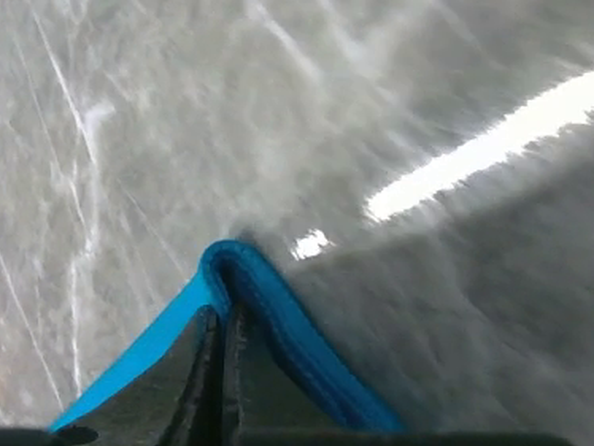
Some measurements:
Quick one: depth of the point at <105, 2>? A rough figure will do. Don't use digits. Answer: fifteen centimetres
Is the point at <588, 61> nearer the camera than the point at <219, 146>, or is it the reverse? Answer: the point at <588, 61>
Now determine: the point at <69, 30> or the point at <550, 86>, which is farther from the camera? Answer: the point at <69, 30>
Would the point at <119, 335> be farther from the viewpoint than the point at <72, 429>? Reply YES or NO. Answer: YES
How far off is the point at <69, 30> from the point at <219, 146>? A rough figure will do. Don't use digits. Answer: six centimetres
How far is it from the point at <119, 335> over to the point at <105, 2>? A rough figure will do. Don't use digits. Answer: eleven centimetres
